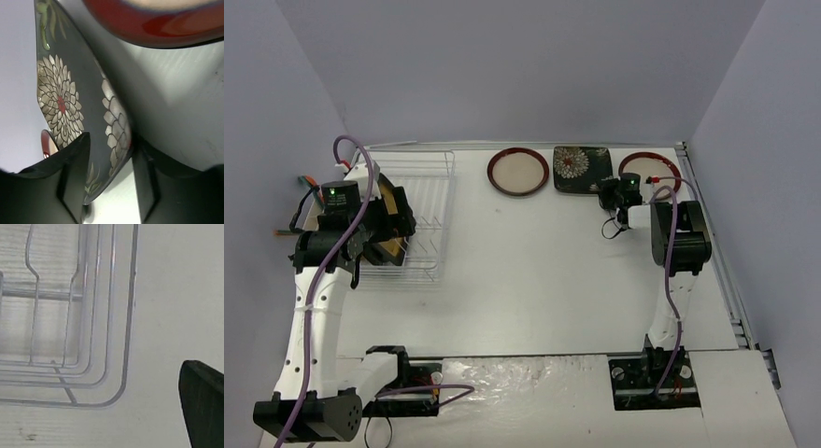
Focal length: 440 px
What distance is point <91, 304> from the camera at, in centimeters? Round it. Tell me briefly.
Looks like 40 cm.
How far does point <121, 403> sit from point <153, 390>, in centimeters? Round it. Tell me briefly.
About 3 cm, straight-line.
Need depth of point <90, 292> from the camera. I need it in centimeters. Round it. Tell me briefly.
40 cm.
I want to know how far point <7, 293> is from the camera. I need it in centimeters. Round it. Tell me briefly.
Somewhere near 38 cm.
Tell me how far into the scene point <24, 397> sits, measured from the camera. I need it in centimeters. Round it. Tell me briefly.
I'd say 39 cm.
